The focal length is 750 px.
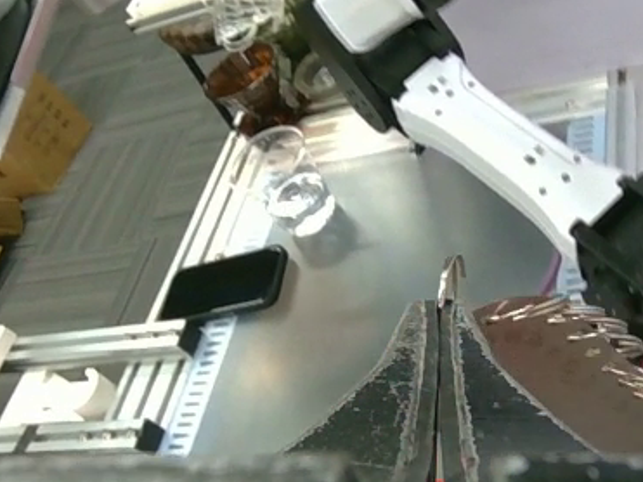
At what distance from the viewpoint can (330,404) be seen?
66.8cm

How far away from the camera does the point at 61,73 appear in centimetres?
364.2

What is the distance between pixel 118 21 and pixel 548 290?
3489 millimetres

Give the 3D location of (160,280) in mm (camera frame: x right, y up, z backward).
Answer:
(-456, -112, -2287)

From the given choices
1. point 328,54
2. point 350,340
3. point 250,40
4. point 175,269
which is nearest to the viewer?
point 328,54

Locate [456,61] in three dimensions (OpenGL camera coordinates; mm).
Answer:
(104, 138, -565)

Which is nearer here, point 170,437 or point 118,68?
point 170,437

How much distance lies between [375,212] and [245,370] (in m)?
0.207

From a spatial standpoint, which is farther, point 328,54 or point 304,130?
point 304,130

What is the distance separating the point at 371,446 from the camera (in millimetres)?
81

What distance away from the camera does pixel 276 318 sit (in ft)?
2.522

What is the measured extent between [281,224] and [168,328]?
158mm

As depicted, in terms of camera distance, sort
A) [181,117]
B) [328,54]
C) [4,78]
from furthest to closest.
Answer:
[181,117]
[328,54]
[4,78]

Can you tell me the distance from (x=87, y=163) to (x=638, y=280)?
2755 mm

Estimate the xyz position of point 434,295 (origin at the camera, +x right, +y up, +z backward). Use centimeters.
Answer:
(10.5, -5.0, -68.3)

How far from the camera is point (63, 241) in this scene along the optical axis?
8.810ft

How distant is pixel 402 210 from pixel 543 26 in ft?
0.774

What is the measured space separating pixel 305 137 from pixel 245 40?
0.155m

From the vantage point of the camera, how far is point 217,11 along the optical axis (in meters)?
0.988

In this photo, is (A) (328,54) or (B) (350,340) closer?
(A) (328,54)

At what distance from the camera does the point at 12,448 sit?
0.806 meters

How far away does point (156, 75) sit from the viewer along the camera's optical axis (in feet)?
10.418

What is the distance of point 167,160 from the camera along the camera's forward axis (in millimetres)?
2703
